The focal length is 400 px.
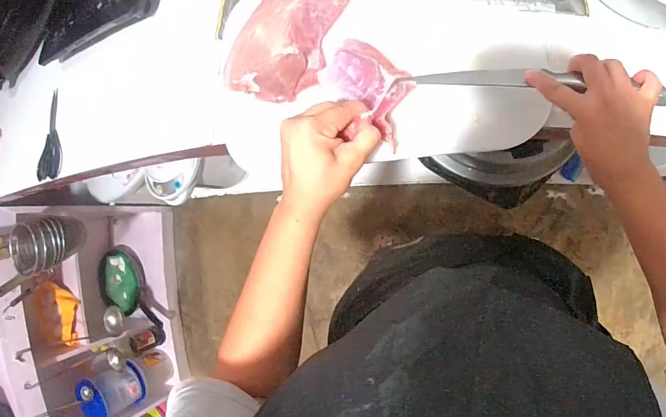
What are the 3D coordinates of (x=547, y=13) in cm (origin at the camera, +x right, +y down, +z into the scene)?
(22.8, -23.3, 36.6)

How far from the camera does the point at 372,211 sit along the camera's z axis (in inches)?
53.50

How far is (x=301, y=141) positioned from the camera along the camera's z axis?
32.5 centimetres

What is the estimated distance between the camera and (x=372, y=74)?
1.282 ft

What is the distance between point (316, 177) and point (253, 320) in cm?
13.4

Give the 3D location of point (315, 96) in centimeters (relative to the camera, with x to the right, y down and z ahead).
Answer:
(-2.3, -12.2, 42.6)

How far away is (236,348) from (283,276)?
77 millimetres

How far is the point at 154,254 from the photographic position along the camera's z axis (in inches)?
56.37

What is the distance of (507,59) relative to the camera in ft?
1.211

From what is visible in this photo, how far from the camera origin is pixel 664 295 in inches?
9.61

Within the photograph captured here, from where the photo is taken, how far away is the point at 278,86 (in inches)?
16.24

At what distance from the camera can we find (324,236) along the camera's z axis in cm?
144.6

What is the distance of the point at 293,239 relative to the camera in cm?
33.8

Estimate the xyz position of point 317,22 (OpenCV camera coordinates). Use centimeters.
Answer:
(-2.6, -20.6, 40.9)
